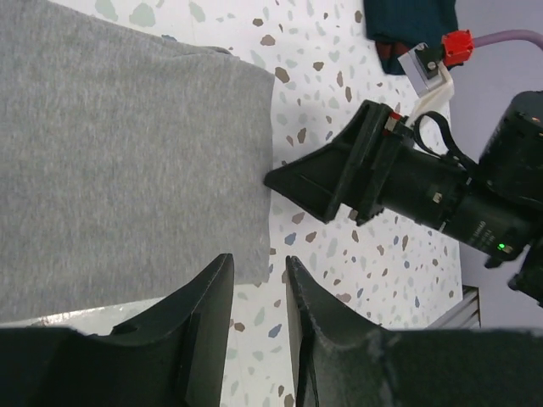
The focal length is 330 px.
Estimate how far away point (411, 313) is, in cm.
53.4
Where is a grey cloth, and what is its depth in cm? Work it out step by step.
Location: (137, 133)
Edge pixels: (137, 32), (137, 299)
Size in pixels = 299 - 32 = 267 px
Physical size ≈ 21.9 cm
Depth = focal length × physical size / size in pixels = 330 × 21.9 / 267 = 27.1 cm
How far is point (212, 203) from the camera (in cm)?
31.2
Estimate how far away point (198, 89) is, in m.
0.300
